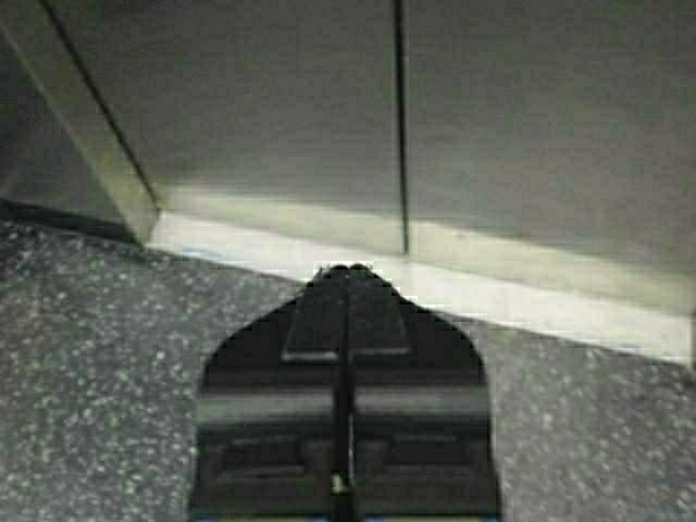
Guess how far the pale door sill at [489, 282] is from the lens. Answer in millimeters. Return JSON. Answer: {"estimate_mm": 933}
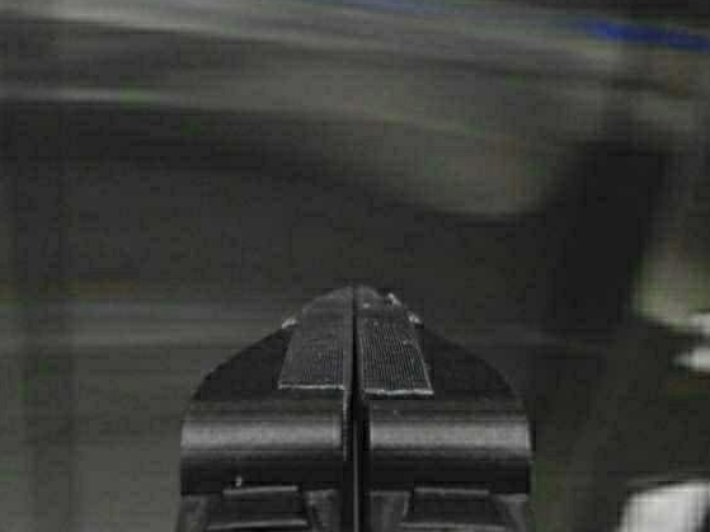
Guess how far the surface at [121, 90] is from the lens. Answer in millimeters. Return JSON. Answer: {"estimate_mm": 477}
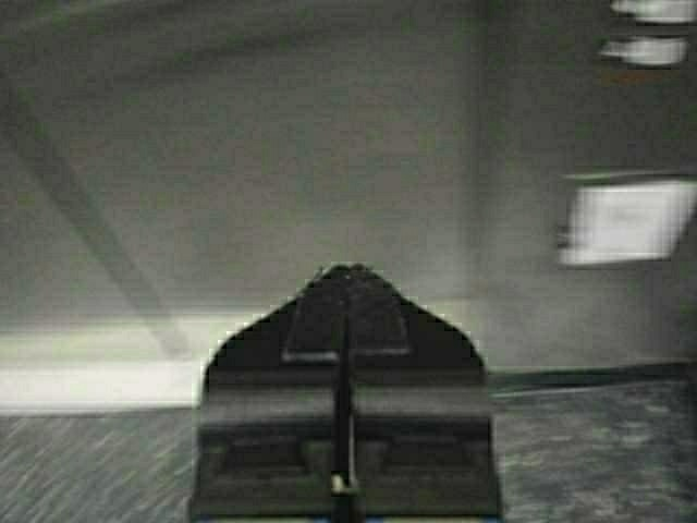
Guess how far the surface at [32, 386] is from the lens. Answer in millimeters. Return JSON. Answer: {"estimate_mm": 1003}
